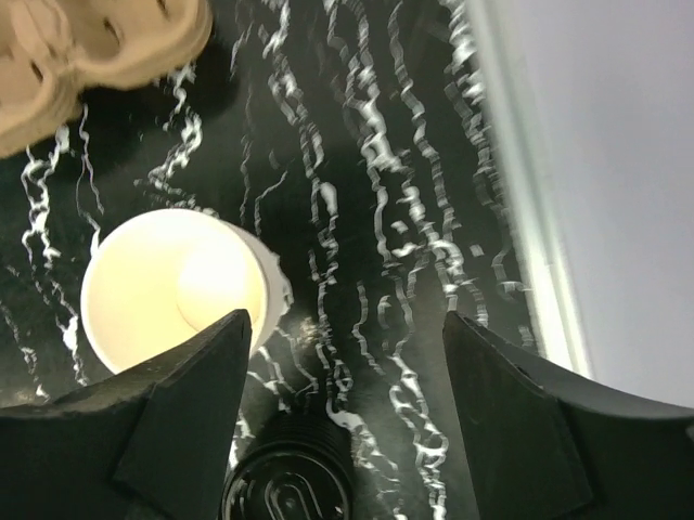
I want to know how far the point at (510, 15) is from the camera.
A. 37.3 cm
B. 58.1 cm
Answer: A. 37.3 cm
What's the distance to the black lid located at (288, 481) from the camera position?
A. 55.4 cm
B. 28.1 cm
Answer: B. 28.1 cm
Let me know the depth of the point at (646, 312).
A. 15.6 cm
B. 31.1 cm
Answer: B. 31.1 cm
